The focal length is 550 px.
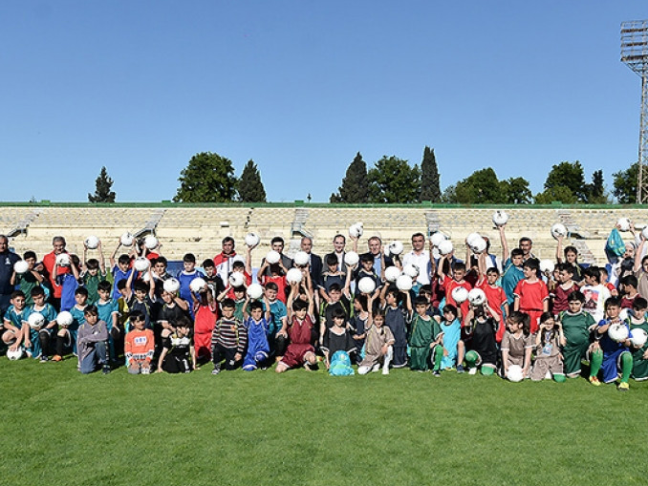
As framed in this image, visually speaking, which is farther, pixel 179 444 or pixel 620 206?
pixel 620 206

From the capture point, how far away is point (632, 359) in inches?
262

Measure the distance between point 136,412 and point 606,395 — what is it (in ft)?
17.4

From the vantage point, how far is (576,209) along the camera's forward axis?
35.5 meters

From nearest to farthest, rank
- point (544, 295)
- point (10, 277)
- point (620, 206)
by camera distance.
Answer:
point (544, 295)
point (10, 277)
point (620, 206)

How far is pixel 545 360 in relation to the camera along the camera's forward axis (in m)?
7.03

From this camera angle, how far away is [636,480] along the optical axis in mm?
3909

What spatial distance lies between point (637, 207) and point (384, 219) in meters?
16.2

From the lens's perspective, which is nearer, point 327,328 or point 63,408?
point 63,408

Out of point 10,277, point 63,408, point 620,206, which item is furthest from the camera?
point 620,206

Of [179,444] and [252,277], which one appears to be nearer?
[179,444]

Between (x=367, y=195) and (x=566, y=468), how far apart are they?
68.7m

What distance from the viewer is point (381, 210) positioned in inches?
1450

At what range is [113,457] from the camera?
4.52 meters

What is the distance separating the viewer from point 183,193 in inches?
2387

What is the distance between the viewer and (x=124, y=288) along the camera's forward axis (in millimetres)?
9211

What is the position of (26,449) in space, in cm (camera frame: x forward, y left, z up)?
(474, 256, -178)

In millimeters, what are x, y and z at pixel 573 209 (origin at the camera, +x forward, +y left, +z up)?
(35634, -16580, 2211)

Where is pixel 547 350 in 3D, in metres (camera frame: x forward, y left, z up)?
(7.05, -2.96, -1.43)

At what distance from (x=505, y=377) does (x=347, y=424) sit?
2.82 meters

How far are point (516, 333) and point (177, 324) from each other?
4.66 metres

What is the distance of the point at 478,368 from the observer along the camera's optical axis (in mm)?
7525

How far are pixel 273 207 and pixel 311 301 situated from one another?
29762 millimetres
